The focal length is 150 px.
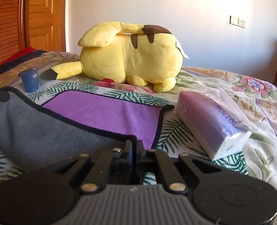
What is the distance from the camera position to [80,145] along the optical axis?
6.24 inches

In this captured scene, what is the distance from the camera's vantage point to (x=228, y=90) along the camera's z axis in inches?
20.76

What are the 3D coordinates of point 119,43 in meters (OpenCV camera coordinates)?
(-0.061, -0.231, 0.467)

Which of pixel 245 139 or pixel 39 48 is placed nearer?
pixel 245 139

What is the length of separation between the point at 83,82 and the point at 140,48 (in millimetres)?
218

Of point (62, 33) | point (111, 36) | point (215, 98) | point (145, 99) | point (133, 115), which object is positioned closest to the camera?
point (215, 98)

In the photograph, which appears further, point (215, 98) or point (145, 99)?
point (145, 99)

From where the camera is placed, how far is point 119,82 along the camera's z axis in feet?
1.649

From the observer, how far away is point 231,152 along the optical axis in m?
0.220

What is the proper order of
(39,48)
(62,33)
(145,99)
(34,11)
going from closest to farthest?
(145,99) < (34,11) < (39,48) < (62,33)

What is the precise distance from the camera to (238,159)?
219mm

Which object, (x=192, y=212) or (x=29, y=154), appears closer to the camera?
(x=192, y=212)

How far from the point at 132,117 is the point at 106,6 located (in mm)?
1511

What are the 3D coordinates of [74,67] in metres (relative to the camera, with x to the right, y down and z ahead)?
(-0.223, -0.156, 0.478)

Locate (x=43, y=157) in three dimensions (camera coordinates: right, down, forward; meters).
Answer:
(-0.109, 0.053, 0.144)

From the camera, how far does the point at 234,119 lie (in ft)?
0.708

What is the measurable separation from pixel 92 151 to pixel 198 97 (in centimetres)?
22.1

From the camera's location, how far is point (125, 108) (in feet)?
1.065

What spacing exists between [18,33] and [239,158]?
109.5 cm

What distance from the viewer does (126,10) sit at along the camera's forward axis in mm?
1246

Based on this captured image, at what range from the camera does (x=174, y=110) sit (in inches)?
13.51

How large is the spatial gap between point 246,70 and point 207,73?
95.5 cm

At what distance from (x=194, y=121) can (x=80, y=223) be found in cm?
25.9
